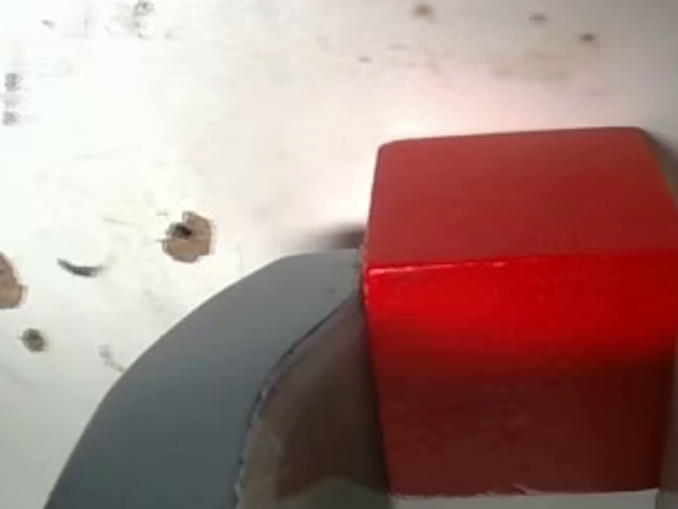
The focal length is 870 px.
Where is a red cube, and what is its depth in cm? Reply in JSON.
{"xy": [525, 307], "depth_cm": 10.2}
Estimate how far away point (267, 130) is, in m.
0.139
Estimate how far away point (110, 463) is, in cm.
8.6
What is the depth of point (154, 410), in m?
0.092
